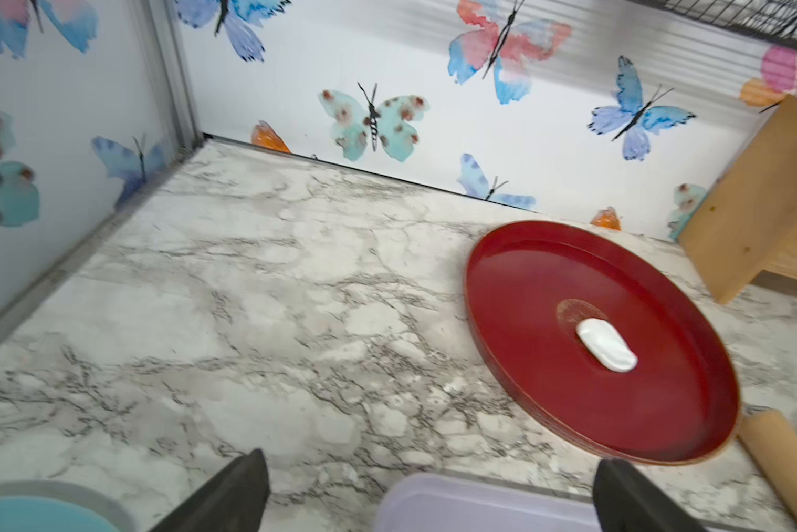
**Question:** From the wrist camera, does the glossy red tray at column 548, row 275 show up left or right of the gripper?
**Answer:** Right.

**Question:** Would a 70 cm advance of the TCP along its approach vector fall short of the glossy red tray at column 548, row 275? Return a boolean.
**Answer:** False

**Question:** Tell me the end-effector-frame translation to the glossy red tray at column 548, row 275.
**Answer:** Right 15.0 cm, down 11.4 cm and forward 33.3 cm.

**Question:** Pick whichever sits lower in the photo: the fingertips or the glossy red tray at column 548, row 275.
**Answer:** The fingertips.

